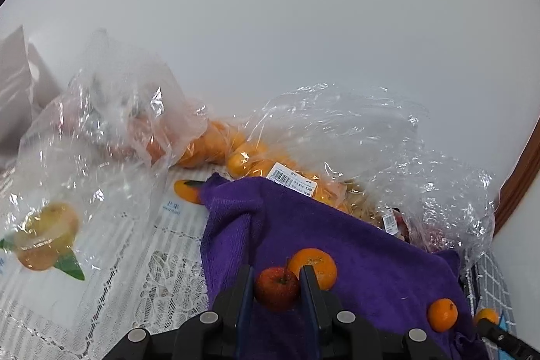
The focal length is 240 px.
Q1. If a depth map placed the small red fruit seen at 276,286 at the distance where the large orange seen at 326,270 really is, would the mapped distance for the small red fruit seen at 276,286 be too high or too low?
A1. too high

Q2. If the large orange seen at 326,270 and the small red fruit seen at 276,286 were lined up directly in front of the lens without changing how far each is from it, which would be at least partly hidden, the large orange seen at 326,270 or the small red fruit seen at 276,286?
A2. the large orange

